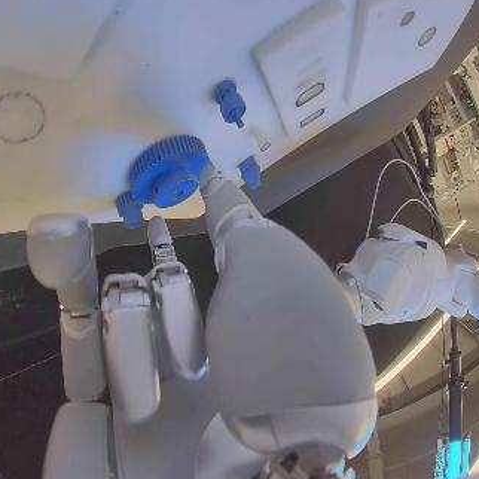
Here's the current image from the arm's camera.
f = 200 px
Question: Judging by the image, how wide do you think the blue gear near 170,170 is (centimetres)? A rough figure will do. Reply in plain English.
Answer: Looks like 5 centimetres.

